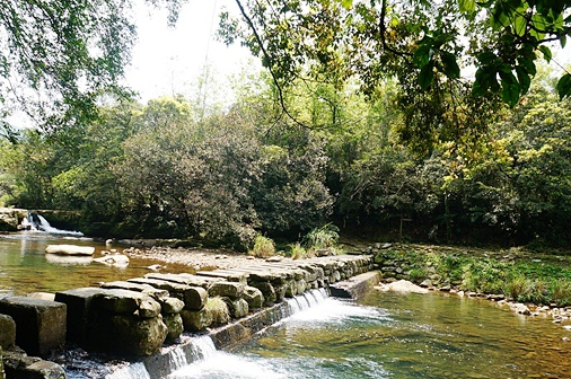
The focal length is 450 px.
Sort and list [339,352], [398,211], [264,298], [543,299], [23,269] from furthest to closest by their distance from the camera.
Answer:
[398,211] → [543,299] → [23,269] → [264,298] → [339,352]

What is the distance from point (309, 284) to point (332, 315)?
4.27 feet

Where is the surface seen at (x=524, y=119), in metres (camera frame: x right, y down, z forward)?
(8.74, -2.56, 17.94)

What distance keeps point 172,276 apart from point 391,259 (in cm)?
1156

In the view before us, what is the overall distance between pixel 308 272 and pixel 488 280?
6106 mm

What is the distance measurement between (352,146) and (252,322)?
16.5 m

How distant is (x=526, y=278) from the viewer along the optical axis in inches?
530

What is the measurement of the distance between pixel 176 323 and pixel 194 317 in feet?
1.66

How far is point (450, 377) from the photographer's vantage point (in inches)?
224

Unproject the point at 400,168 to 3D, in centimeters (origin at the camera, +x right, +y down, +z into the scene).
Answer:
(484, -86, 2017)

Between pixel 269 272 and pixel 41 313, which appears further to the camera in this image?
pixel 269 272

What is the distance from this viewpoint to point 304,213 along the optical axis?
19.0 metres

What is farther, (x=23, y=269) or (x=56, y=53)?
(x=23, y=269)

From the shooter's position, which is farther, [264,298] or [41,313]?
[264,298]

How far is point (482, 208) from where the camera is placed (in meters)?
20.4

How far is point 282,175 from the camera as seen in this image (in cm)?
1929

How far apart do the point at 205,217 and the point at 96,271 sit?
22.4ft

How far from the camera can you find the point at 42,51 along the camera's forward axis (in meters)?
6.74

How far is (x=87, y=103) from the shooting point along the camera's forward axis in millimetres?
7218

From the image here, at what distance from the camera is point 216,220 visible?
1709 centimetres

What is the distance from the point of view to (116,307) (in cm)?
448

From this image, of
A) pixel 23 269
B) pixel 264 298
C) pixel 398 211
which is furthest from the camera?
pixel 398 211

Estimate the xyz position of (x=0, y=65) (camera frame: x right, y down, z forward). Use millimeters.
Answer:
(-4344, -1881, 6624)
